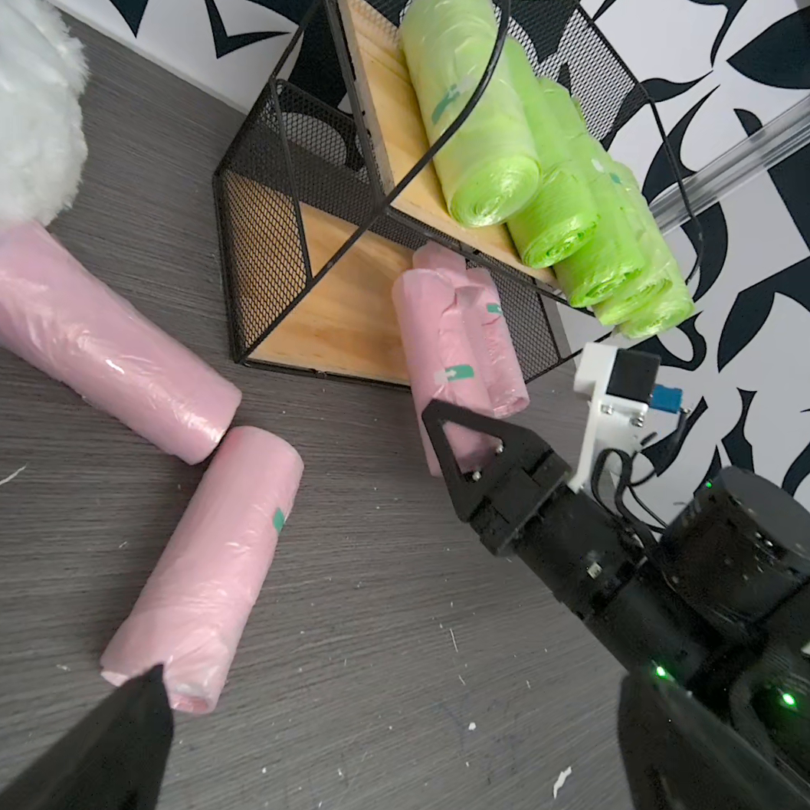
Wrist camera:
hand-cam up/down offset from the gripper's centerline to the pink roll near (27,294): up: 2.8cm
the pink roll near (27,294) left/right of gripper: left
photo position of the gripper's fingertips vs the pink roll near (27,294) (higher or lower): lower
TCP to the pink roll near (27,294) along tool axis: 17.4cm
